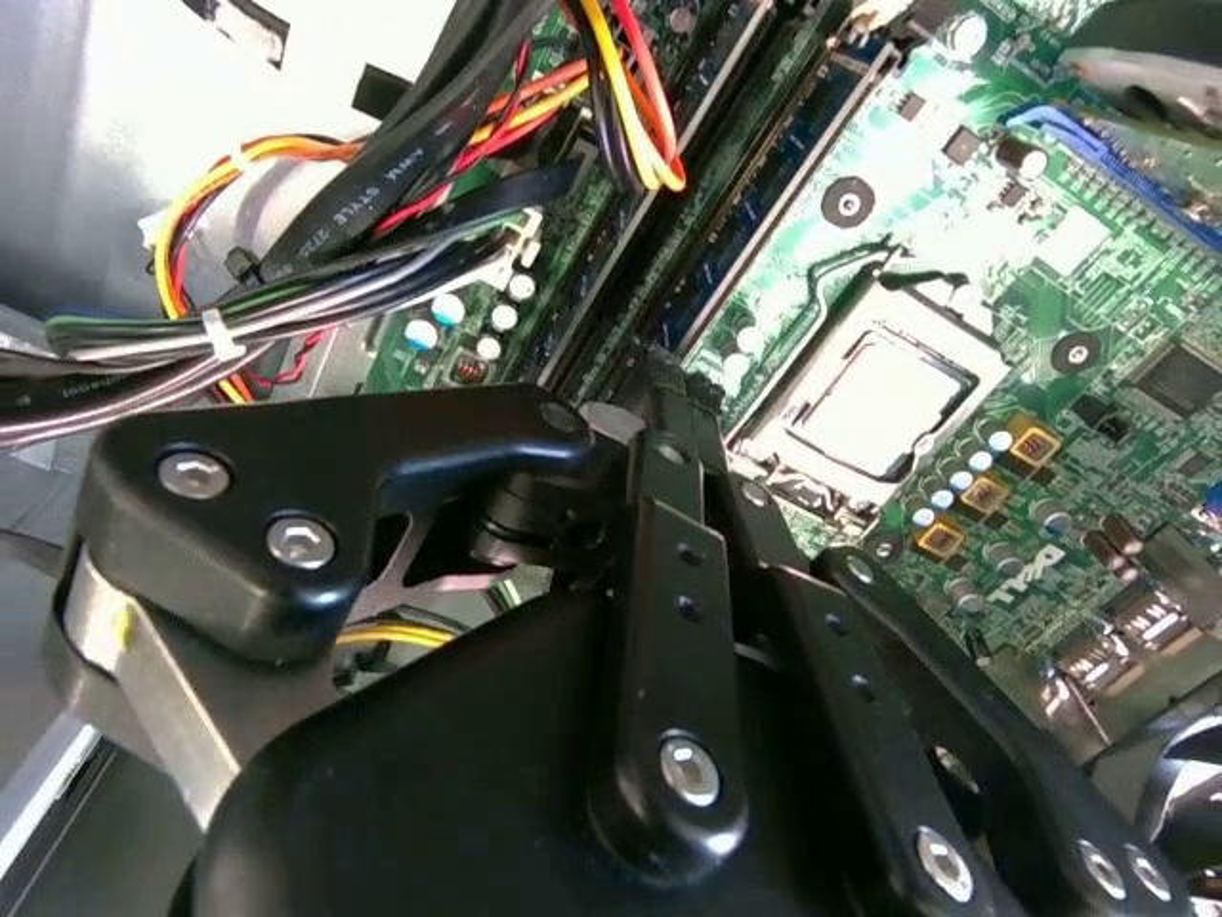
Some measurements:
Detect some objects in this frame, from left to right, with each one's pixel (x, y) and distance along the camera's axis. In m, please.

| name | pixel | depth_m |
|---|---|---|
| blue cable | [1091, 148] | 0.151 |
| green motherboard | [1106, 318] | 0.186 |

